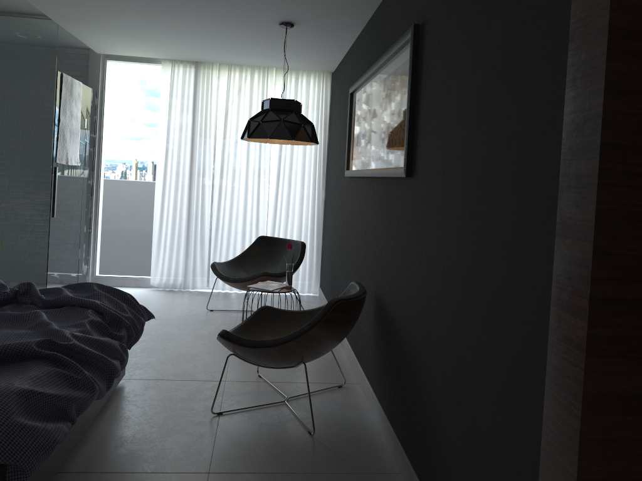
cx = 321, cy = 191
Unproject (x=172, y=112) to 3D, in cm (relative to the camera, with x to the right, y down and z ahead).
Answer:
(-161, -85, 598)

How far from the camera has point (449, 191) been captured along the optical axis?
2093mm

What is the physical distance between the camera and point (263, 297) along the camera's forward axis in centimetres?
594

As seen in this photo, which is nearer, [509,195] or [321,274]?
[509,195]

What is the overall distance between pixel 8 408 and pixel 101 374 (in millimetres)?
590

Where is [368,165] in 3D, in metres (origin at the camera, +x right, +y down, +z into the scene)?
(0.32, -0.17, 3.71)

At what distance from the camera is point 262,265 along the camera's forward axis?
5502mm

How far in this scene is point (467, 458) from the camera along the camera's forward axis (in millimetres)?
1775

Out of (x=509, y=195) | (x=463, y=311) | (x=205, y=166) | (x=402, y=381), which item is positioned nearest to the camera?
(x=509, y=195)

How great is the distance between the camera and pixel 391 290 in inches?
114

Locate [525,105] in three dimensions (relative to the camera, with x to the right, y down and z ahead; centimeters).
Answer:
(56, -23, 151)

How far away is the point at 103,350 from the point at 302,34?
297 cm

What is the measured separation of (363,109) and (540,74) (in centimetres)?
259

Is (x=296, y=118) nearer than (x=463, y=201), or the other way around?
(x=463, y=201)

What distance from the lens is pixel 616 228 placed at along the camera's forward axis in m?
0.82

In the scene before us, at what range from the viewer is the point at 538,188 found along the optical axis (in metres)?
1.42

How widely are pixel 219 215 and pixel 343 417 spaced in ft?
11.1

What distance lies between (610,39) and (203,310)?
4.86 metres

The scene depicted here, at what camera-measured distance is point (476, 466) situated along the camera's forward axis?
5.59 ft

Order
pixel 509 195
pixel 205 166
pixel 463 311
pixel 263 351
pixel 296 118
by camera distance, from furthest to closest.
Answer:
pixel 205 166, pixel 296 118, pixel 263 351, pixel 463 311, pixel 509 195

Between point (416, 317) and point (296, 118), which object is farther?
point (296, 118)

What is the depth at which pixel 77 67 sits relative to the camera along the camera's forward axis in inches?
236

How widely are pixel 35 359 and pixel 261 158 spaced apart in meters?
4.09
